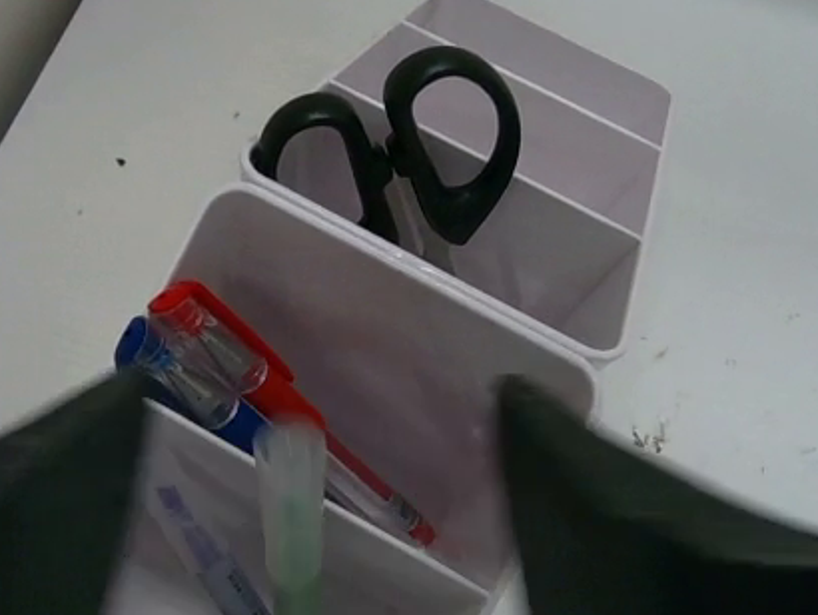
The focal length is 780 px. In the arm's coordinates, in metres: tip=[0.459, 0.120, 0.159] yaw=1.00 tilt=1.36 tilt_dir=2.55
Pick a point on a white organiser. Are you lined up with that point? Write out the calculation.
White organiser: at (400, 356)
Spot straight below the gripper: (286, 525)
Offset right in the picture ≈ 0.021 m
Offset up in the picture ≈ 0.019 m
Picture right, in the arm's axes = (cos(yaw), sin(yaw)) = (cos(1.00), sin(1.00)) = (0.540, 0.841)
Picture up, in the arm's axes = (-sin(yaw), cos(yaw)) = (-0.841, 0.540)
Move = offset right * picture right + offset up * picture up = 0.021 * (0.540, 0.841) + 0.019 * (-0.841, 0.540) = (-0.005, 0.028) m
Goal = tip + move = (0.459, 0.120) + (-0.005, 0.028) = (0.454, 0.148) m
Distance to move = sqrt((-0.005)^2 + 0.028^2) = 0.028 m
Lined up (within 0.02 m)? 0.028 >= 0.02, so no
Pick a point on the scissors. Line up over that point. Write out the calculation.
Scissors: at (453, 210)
Spot straight below the gripper: (286, 525)
Offset right in the picture ≈ 0.035 m
Offset up in the picture ≈ 0.058 m
Picture right, in the arm's axes = (cos(yaw), sin(yaw)) = (cos(1.00), sin(1.00)) = (0.540, 0.841)
Picture up, in the arm's axes = (-sin(yaw), cos(yaw)) = (-0.841, 0.540)
Move = offset right * picture right + offset up * picture up = 0.035 * (0.540, 0.841) + 0.058 * (-0.841, 0.540) = (-0.030, 0.061) m
Goal = tip + move = (0.459, 0.120) + (-0.030, 0.061) = (0.429, 0.181) m
Distance to move = sqrt((-0.030)^2 + 0.061^2) = 0.068 m
Lined up already (within 0.02 m)? 0.068 >= 0.02, so no
